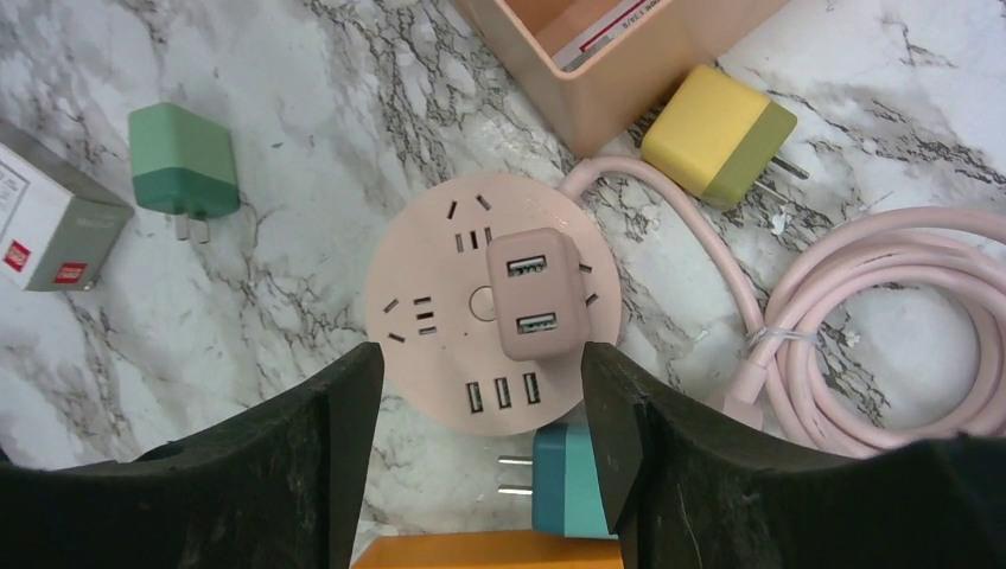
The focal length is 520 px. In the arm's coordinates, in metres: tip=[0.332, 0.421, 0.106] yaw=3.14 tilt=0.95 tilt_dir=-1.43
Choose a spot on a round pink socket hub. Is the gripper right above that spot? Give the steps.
Round pink socket hub: at (486, 394)
Going straight down, the gripper lands at: (493, 348)
Offset right in the image ≈ -0.013 m
Offset up in the image ≈ -0.021 m
Image right, in the arm's axes = (cos(yaw), sin(yaw)) = (cos(3.14), sin(3.14)) = (-1.000, 0.002)
Image up, in the arm's axes = (-sin(yaw), cos(yaw)) = (-0.002, -1.000)
Move = offset right · image right + offset up · image up = -0.013 · (-1.000, 0.002) + (-0.021) · (-0.002, -1.000) = (0.013, 0.021) m
New position = tip + move = (0.332, 0.421) + (0.013, 0.021) = (0.345, 0.442) m
Distance to move = √(0.013² + 0.021²) = 0.025 m
Lined up (within 0.02 m)? 0.025 ≥ 0.02, so no
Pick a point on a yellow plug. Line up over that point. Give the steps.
Yellow plug: at (721, 129)
Going straight down, the gripper lands at: (493, 348)
Offset right in the image ≈ 0.080 m
Offset up in the image ≈ 0.081 m
Image right, in the arm's axes = (cos(yaw), sin(yaw)) = (cos(3.14), sin(3.14)) = (-1.000, 0.002)
Image up, in the arm's axes = (-sin(yaw), cos(yaw)) = (-0.002, -1.000)
Move = offset right · image right + offset up · image up = 0.080 · (-1.000, 0.002) + 0.081 · (-0.002, -1.000) = (-0.080, -0.081) m
New position = tip + move = (0.332, 0.421) + (-0.080, -0.081) = (0.252, 0.340) m
Distance to move = √((-0.080)² + (-0.081)²) = 0.114 m
Lined up already (within 0.02 m)? 0.114 ≥ 0.02, so no
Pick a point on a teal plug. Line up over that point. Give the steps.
Teal plug: at (567, 509)
Going straight down, the gripper lands at: (493, 348)
Offset right in the image ≈ 0.019 m
Offset up in the image ≈ -0.066 m
Image right, in the arm's axes = (cos(yaw), sin(yaw)) = (cos(3.14), sin(3.14)) = (-1.000, 0.002)
Image up, in the arm's axes = (-sin(yaw), cos(yaw)) = (-0.002, -1.000)
Move = offset right · image right + offset up · image up = 0.019 · (-1.000, 0.002) + (-0.066) · (-0.002, -1.000) = (-0.019, 0.066) m
New position = tip + move = (0.332, 0.421) + (-0.019, 0.066) = (0.313, 0.487) m
Distance to move = √((-0.019)² + 0.066²) = 0.069 m
Lined up already (within 0.02 m)? 0.069 ≥ 0.02, so no
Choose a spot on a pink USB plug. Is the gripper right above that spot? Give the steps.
Pink USB plug: at (533, 257)
Going straight down, the gripper lands at: (493, 348)
Offset right in the image ≈ 0.013 m
Offset up in the image ≈ 0.028 m
Image right, in the arm's axes = (cos(yaw), sin(yaw)) = (cos(3.14), sin(3.14)) = (-1.000, 0.002)
Image up, in the arm's axes = (-sin(yaw), cos(yaw)) = (-0.002, -1.000)
Move = offset right · image right + offset up · image up = 0.013 · (-1.000, 0.002) + 0.028 · (-0.002, -1.000) = (-0.013, -0.028) m
New position = tip + move = (0.332, 0.421) + (-0.013, -0.028) = (0.319, 0.393) m
Distance to move = √((-0.013)² + (-0.028)²) = 0.031 m
Lined up (within 0.02 m)? 0.031 ≥ 0.02, so no
